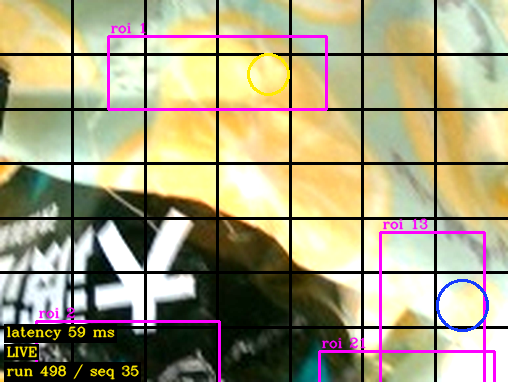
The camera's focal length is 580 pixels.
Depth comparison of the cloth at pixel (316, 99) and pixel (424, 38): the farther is pixel (424, 38).
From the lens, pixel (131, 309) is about 110 millimetres away.
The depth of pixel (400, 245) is 95 millimetres.
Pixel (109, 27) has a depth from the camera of 89 millimetres.
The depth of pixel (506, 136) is 143 millimetres.
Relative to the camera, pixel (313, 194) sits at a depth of 88 millimetres.
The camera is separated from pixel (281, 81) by 89 millimetres.
